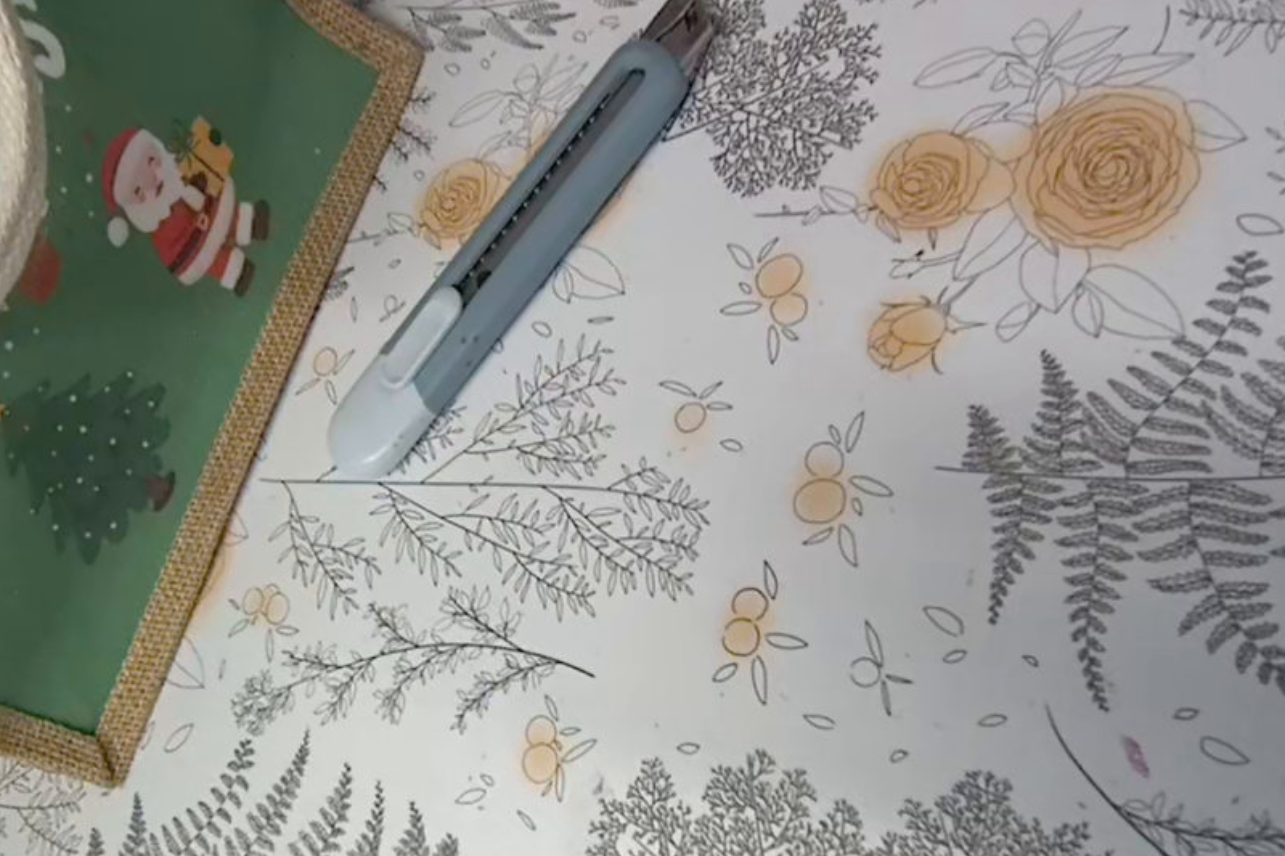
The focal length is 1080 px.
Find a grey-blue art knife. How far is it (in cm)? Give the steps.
Position in the image: (521, 232)
Edge pixels: (337, 478), (708, 5)
Size in pixels = sqrt((708 - 337)^2 + (478 - 5)^2) = 601 px
Real size ≈ 17.0 cm
Distance from the camera = focal length * real size / size in pixels = 1080 * 17.0 / 601 = 30.5 cm
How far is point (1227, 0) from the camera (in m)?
0.256
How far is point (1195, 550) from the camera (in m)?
0.229
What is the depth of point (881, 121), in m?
0.288
